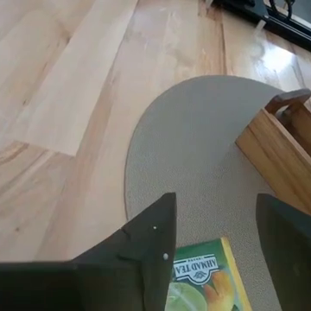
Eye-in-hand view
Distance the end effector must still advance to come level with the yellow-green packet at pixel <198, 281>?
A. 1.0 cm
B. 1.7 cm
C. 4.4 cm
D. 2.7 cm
C
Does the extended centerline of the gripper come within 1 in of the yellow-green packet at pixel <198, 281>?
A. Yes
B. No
B
